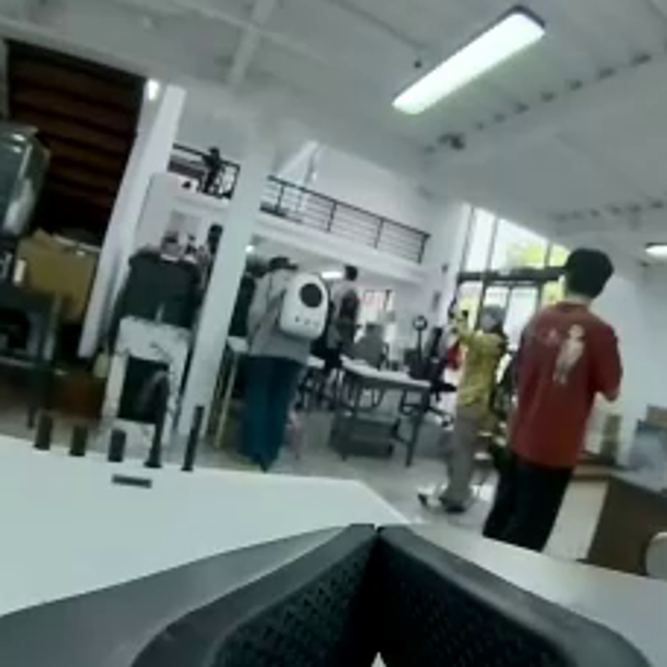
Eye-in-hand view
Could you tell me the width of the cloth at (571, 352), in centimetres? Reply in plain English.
In reality, the cloth at (571, 352) is 39.3 cm wide.
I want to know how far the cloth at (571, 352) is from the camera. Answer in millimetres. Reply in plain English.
Seen from the camera, the cloth at (571, 352) lies at a depth of 1575 mm.
